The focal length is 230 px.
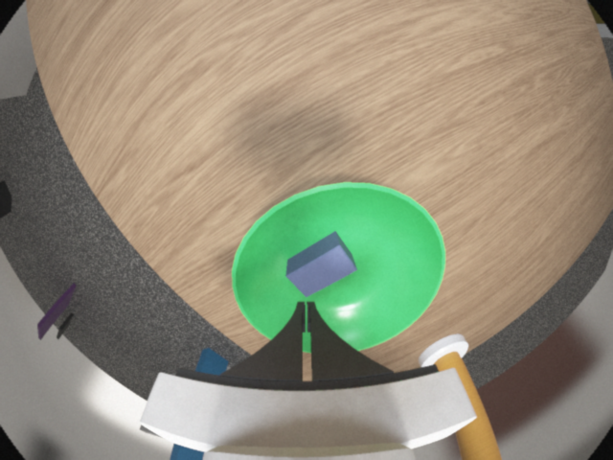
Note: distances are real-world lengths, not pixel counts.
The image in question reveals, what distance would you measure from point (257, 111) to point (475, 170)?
0.201 m

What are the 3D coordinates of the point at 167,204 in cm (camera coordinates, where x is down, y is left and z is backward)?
(-2.3, 12.8, -18.0)

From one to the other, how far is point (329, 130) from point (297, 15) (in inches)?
3.87

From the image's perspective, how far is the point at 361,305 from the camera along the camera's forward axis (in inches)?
8.80

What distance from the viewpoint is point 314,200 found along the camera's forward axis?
6.12 inches

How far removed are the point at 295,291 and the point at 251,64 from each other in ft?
0.669

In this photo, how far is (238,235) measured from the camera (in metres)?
0.195

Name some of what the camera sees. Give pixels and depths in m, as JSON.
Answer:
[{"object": "block", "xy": [320, 264], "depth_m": 0.172}, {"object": "bowl", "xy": [377, 246], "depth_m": 0.197}]

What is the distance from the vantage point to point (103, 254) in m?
1.072

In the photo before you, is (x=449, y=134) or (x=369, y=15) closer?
(x=369, y=15)

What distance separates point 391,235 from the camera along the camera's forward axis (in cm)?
18.6

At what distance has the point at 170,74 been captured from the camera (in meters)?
0.129

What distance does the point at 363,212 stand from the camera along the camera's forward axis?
175mm

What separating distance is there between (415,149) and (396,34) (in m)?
0.098

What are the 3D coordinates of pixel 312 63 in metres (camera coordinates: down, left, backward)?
(-0.121, -0.005, -0.133)

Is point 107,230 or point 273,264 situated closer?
point 273,264

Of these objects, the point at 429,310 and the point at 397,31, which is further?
the point at 429,310

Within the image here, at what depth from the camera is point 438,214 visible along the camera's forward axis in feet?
0.616
